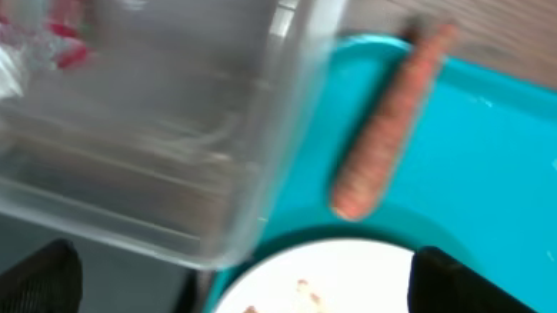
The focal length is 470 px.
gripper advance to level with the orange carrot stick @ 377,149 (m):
0.148
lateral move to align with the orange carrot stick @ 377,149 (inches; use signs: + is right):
2.9
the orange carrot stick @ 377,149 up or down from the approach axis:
down
